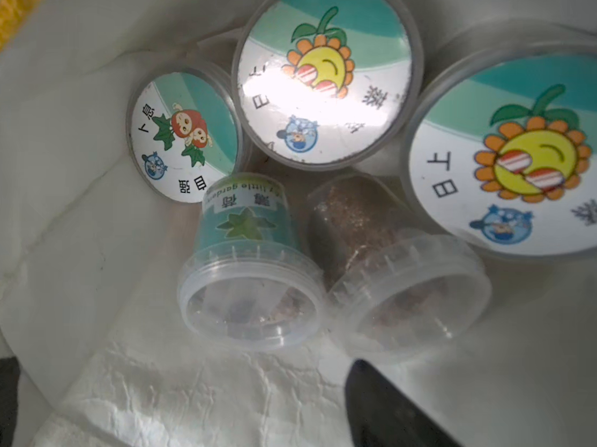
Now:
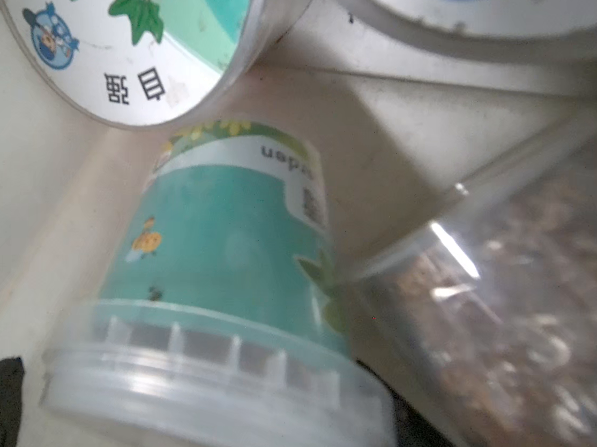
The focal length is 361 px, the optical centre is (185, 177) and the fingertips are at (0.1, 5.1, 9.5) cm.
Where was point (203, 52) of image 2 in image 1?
[221, 168]
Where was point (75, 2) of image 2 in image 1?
[166, 151]
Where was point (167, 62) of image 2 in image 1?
[206, 173]
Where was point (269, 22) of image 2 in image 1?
[247, 155]
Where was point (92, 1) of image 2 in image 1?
[174, 150]
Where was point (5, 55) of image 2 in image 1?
[132, 176]
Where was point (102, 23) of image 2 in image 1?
[178, 159]
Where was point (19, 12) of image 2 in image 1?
[140, 156]
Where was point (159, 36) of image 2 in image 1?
[203, 163]
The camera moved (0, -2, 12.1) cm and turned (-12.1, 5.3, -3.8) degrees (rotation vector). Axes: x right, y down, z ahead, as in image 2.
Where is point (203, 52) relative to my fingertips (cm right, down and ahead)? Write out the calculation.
In image 1: (221, 168)
Lens distortion: small, but non-square pixels can throw off triangulation
Estimated depth: about 8.8 cm
Right of the camera: about 0.4 cm
Down from the camera: about -2.9 cm
Offset = (right, down, depth) - fingertips = (0.4, -2.9, 8.8) - (0.1, 5.1, 9.5) = (0.3, -8.0, -0.7) cm
Between the fingers? no
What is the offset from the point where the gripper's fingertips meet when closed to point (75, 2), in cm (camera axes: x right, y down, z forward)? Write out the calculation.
In image 1: (166, 151)
Lens distortion: small, but non-square pixels can throw off triangulation
Estimated depth: about 9.9 cm
Right of the camera: about -3.0 cm
Down from the camera: about -4.5 cm
Offset = (right, down, depth) - fingertips = (-3.0, -4.5, 9.9) - (0.1, 5.1, 9.5) = (-3.1, -9.6, 0.4) cm
Between the fingers? no
